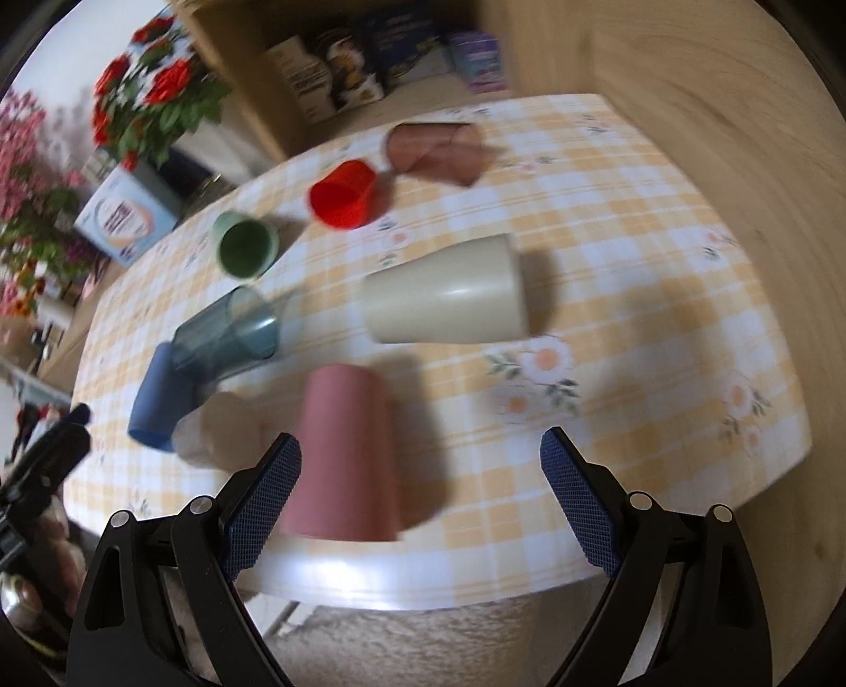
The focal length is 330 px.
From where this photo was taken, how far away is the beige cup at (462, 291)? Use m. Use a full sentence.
The distance from the camera to the beige cup at (462, 291) is 0.189 m.
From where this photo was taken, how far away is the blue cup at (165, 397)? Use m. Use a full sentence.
The distance from the camera to the blue cup at (165, 397) is 0.243 m.
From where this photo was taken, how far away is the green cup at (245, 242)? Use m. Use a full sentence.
The distance from the camera to the green cup at (245, 242) is 0.345 m.
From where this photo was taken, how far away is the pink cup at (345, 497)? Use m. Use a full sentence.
The distance from the camera to the pink cup at (345, 497) is 0.158 m.
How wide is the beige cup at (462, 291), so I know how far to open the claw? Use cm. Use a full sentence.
The span of the beige cup at (462, 291) from edge to edge is 6.1 cm.
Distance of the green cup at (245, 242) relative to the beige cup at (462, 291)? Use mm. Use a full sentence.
The 3D distance between the beige cup at (462, 291) and the green cup at (245, 242) comes to 301 mm.
